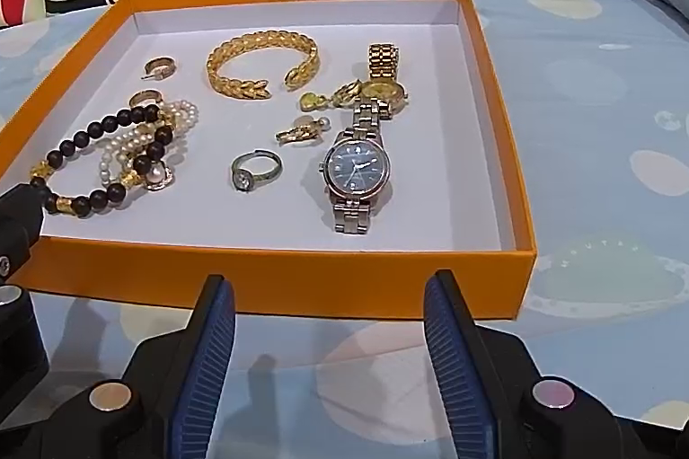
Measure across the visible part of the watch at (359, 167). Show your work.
True size ≈ 2.5 cm
Edges: (326, 153), (388, 179)
Size in pixels = √((388 - 326)² + (179 - 153)²) = 67 px
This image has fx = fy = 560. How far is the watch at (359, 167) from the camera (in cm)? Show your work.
Distance = focal length × true size / size in pixels = 560 × 2.5 / 67 = 20.9 cm
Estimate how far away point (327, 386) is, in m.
0.150
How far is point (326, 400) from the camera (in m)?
0.146
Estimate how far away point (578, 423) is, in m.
0.067
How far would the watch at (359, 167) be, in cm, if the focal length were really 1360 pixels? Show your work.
Distance = focal length × true size / size in pixels = 1360 × 2.5 / 67 = 50.7 cm
